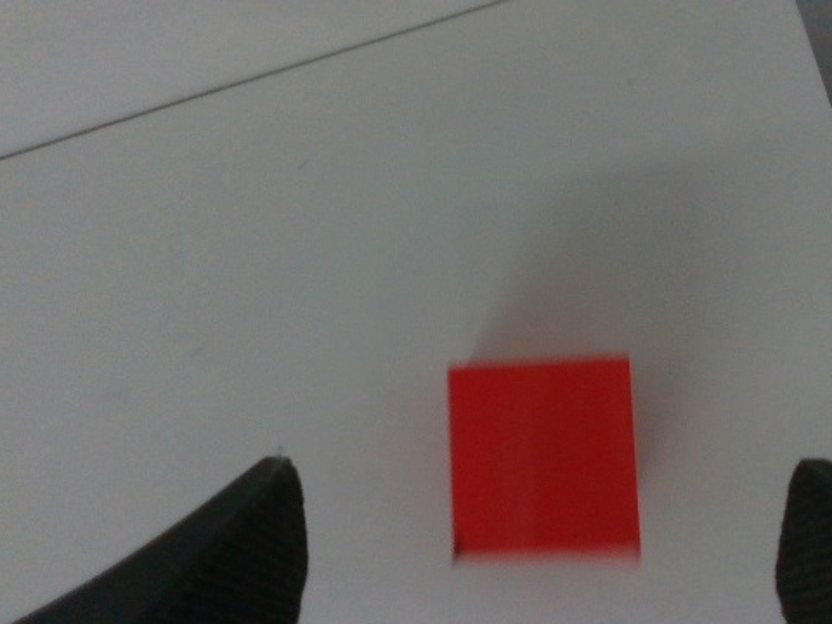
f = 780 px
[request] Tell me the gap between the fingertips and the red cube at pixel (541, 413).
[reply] 96 millimetres
